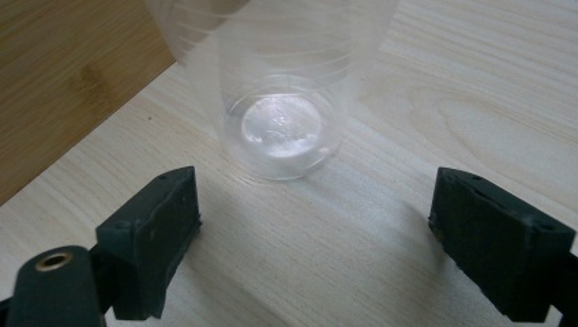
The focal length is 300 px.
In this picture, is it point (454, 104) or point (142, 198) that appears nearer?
point (142, 198)

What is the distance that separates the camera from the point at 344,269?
0.10m

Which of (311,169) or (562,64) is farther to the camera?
(562,64)

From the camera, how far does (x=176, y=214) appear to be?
0.244 ft

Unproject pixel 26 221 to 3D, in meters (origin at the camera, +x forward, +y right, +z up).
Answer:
(0.103, -0.092, -0.020)

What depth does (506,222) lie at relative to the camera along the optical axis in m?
0.06

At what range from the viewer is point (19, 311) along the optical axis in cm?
4.3

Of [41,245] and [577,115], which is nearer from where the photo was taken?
[41,245]

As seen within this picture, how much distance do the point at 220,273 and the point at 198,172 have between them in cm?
3.9

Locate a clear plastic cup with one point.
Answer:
(284, 87)

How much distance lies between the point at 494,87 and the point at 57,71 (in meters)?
0.17

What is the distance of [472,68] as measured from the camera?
139 mm

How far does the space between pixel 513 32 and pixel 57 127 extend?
21.3cm

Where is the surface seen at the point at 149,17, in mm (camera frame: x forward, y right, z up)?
(118, -56, 59)

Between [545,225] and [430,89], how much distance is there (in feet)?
0.29

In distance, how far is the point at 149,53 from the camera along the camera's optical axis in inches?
4.96

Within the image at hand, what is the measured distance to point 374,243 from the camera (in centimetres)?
9.9

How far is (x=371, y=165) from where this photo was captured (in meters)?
0.11
